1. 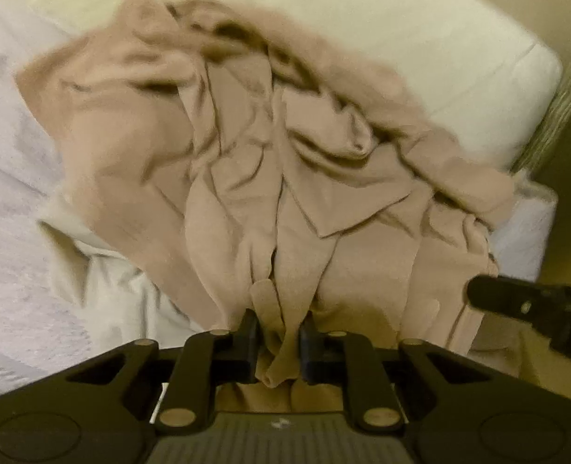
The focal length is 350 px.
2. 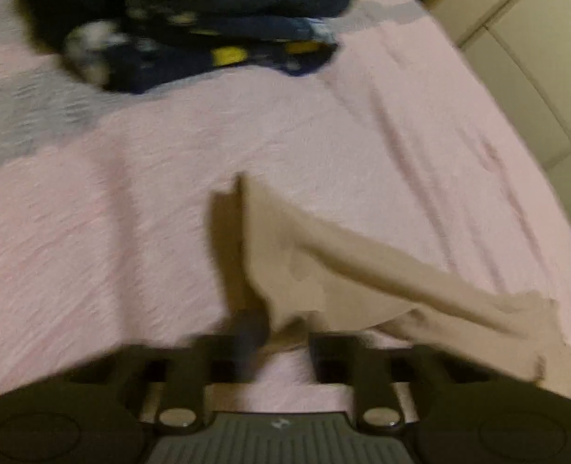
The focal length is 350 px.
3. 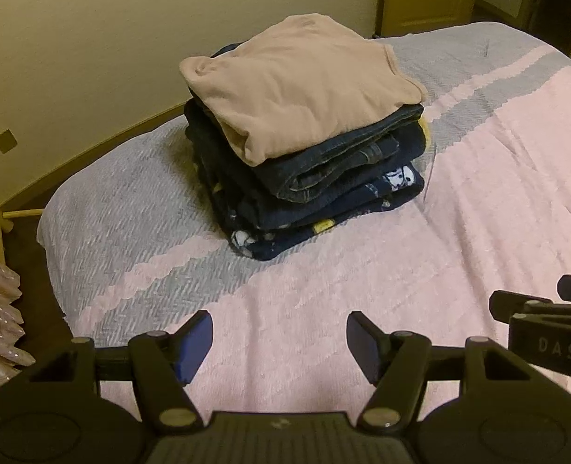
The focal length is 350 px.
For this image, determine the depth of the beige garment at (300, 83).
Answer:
35.9 cm
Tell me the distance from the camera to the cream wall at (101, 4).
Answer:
94.9 cm
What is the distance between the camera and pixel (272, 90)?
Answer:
35.6 cm
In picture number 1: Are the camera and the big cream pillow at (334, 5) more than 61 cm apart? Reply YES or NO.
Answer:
NO
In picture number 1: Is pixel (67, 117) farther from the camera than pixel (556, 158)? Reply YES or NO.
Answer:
NO
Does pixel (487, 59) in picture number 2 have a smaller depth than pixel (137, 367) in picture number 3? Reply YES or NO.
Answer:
NO
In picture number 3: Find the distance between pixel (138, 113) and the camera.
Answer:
146.2 cm
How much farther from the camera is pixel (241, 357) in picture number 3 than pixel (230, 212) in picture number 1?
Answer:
16.6 cm
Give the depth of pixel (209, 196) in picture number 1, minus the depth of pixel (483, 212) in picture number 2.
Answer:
-22.6 cm
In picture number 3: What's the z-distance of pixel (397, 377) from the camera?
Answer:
7.7 cm
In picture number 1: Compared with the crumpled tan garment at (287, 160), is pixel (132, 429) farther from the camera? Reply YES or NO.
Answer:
NO
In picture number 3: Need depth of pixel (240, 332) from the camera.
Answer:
40.6 cm
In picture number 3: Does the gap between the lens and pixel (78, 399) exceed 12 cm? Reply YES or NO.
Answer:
NO
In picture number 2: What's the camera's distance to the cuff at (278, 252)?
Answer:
18.4 cm
